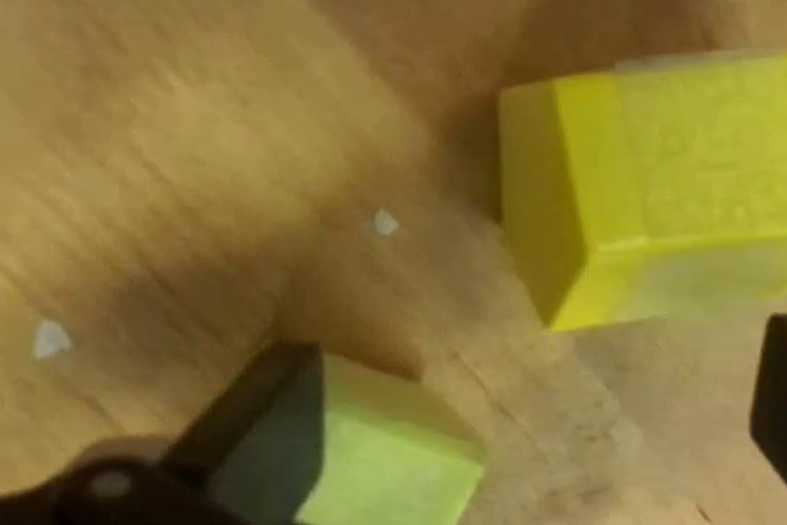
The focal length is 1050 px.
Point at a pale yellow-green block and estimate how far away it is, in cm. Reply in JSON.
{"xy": [400, 452], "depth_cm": 15.5}
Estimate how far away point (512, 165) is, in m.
0.16
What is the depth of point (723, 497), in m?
0.21
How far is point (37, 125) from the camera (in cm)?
15.6
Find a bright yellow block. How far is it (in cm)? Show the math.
Location: (680, 202)
Edges: (656, 60), (698, 311)
Size in the image = sqrt((698 - 656)^2 + (311 - 60)^2) = 254 px
Physical size: about 3.6 cm
Depth = focal length * physical size / size in the image = 1050 * 3.6 / 254 = 14.9 cm
